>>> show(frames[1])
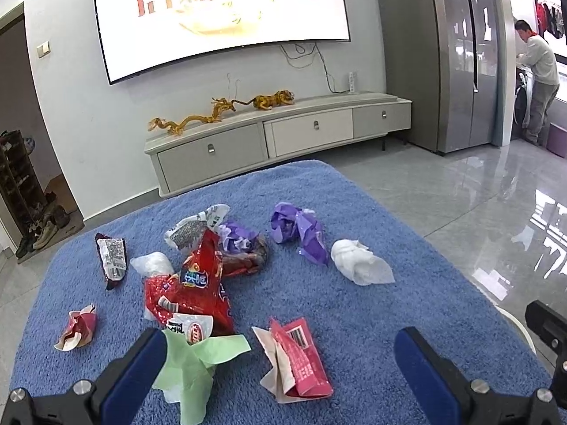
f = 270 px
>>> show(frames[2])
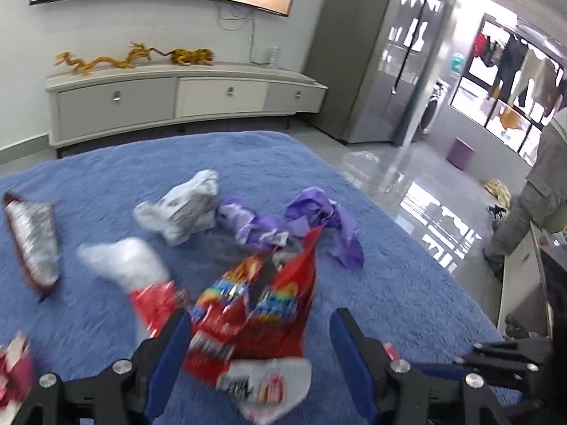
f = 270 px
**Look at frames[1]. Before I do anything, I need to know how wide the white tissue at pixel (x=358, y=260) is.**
Roughly 3.3 cm.

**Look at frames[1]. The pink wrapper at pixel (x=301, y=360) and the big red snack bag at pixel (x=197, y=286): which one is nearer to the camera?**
The pink wrapper.

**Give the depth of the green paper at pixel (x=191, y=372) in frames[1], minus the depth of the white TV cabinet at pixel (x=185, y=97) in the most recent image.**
-101.2 cm.

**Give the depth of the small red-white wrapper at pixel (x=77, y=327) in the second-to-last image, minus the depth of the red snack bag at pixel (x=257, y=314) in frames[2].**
9.0 cm.

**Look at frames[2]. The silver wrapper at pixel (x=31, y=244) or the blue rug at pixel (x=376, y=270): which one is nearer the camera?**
The silver wrapper.

